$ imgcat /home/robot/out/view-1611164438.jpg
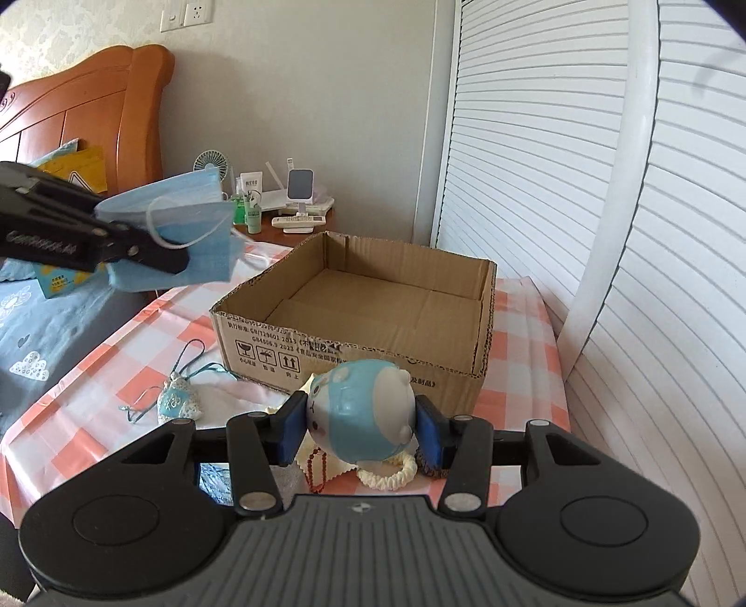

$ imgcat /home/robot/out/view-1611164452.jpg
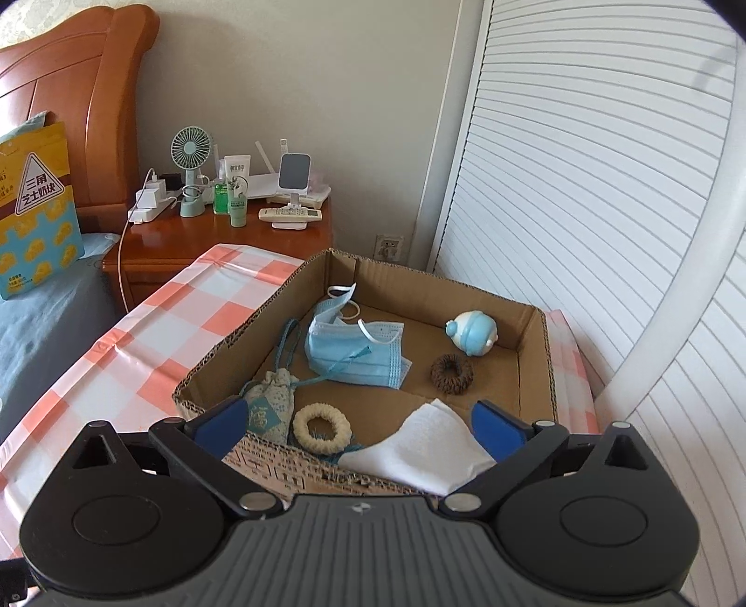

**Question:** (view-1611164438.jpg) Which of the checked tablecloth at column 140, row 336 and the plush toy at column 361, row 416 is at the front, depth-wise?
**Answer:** The plush toy.

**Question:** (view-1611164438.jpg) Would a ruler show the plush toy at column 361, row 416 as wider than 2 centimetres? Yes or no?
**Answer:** Yes.

